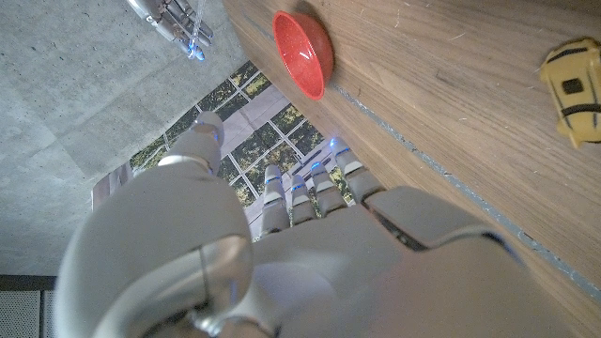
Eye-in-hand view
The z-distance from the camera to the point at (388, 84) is 0.321m.
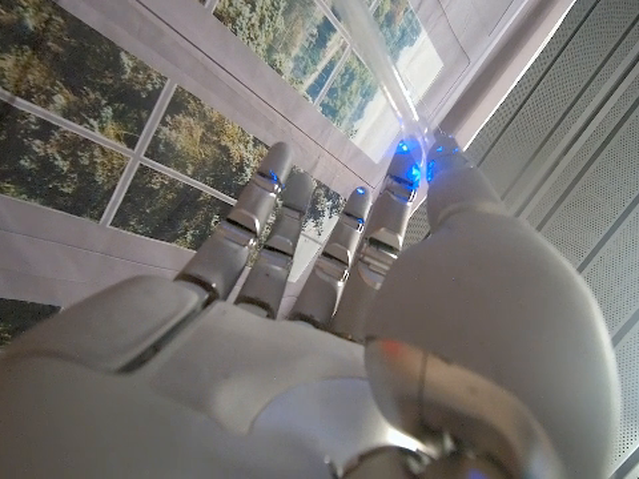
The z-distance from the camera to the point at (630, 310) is 0.842m.
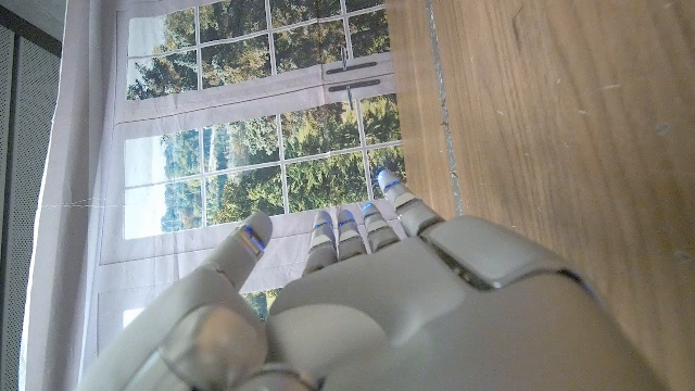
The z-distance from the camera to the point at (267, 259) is 0.545m.
